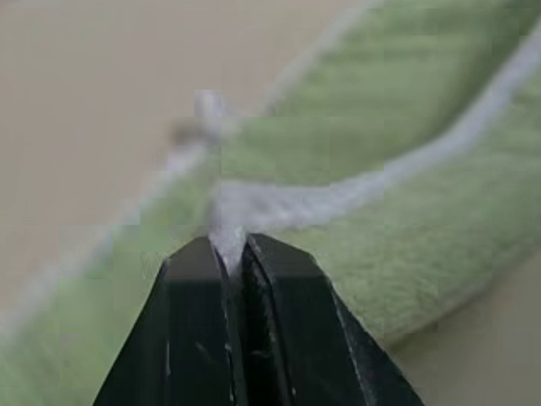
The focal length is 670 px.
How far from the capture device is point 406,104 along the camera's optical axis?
0.319m

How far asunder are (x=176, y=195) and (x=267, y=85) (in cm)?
11.3

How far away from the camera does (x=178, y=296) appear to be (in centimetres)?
7.5

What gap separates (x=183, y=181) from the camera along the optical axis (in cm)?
27.7

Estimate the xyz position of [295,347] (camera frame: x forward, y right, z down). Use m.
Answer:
(0.070, 0.002, 0.015)

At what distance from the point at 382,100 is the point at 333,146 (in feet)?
0.160

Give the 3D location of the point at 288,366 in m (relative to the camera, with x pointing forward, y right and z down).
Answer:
(0.068, 0.002, 0.016)

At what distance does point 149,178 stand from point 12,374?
0.389 feet

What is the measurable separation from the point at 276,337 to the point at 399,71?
0.294m

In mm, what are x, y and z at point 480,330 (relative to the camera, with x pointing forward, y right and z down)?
(208, 61, 38)

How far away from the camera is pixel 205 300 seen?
0.248 ft

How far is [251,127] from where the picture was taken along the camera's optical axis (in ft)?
1.005

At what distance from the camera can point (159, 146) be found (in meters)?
0.320

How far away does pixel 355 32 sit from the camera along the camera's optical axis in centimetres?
38.5

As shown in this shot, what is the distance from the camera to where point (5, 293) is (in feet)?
0.798

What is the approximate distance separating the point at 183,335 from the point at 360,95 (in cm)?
27.2

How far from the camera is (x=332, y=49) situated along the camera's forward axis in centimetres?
36.9

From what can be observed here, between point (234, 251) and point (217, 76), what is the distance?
0.949 feet
